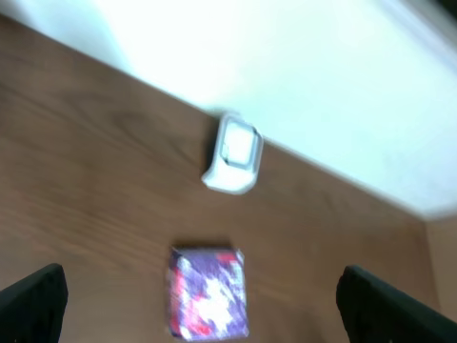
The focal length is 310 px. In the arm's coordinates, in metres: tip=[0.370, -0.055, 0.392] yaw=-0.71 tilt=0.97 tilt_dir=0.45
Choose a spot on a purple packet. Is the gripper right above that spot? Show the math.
Purple packet: pixel (208, 317)
Where the gripper would land: (47, 297)
Gap right in the image ~ 0.219 m
Gap up in the image ~ -0.024 m
Image right, in the arm's axes = (cos(yaw), sin(yaw)) = (cos(-0.71), sin(-0.71)) = (0.758, -0.652)
Image up, in the arm's axes = (-sin(yaw), cos(yaw)) = (0.652, 0.758)
Move = gap right * image right + gap up * image up = 0.219 * (0.758, -0.652) + (-0.024) * (0.652, 0.758) = (0.150, -0.161) m
Target = tip + move = (0.370, -0.055) + (0.150, -0.161) = (0.520, -0.216) m
Distance to move = sqrt(0.150**2 + (-0.161)**2) = 0.220 m
Lined up (within 0.02 m)? 0.220 >= 0.02, so no
